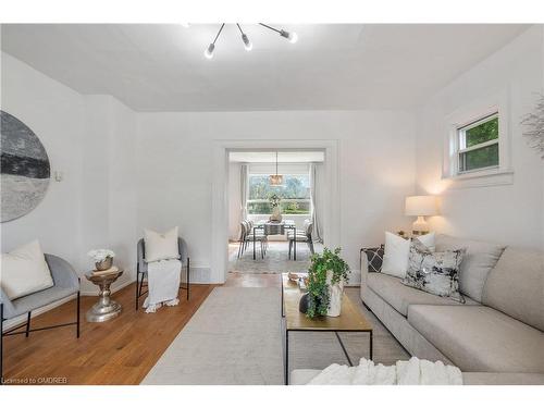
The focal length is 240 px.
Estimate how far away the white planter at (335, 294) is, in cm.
167.7
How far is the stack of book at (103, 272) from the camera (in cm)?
244.7
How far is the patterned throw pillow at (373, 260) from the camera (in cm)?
268.8
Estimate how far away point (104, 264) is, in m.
2.502
